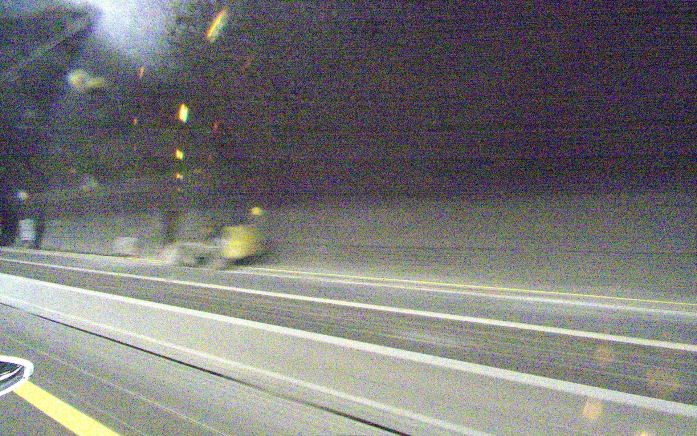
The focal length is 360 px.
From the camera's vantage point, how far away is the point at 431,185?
10.0 meters

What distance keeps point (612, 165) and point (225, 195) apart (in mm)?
12909

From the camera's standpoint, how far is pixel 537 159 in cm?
855

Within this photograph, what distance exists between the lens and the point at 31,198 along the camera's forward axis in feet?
84.1

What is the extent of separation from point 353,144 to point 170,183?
10.0m

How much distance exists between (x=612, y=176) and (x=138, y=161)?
59.6ft

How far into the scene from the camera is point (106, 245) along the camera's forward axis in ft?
65.2

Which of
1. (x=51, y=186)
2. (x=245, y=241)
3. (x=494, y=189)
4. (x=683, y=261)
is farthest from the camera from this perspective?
(x=51, y=186)

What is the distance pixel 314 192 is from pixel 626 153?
8.49 meters

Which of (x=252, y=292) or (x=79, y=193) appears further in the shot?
(x=79, y=193)

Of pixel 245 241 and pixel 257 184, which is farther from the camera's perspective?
pixel 257 184

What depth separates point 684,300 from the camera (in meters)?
6.54

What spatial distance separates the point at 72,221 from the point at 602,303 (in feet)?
91.1

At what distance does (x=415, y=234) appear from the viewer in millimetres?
10316

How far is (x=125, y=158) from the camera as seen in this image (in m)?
17.1

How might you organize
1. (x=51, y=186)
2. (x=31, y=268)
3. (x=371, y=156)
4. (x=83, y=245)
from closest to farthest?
(x=371, y=156), (x=31, y=268), (x=83, y=245), (x=51, y=186)

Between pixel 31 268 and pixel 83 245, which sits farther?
pixel 83 245

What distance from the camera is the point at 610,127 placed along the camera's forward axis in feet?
25.2

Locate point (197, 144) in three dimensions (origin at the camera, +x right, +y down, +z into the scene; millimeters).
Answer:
(-5976, -3053, 14072)

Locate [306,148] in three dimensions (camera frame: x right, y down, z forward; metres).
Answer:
(-1.41, -2.42, 11.79)

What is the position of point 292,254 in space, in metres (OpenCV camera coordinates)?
(-2.00, 1.02, 12.63)

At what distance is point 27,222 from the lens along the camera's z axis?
24.4 meters

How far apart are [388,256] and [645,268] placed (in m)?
5.95
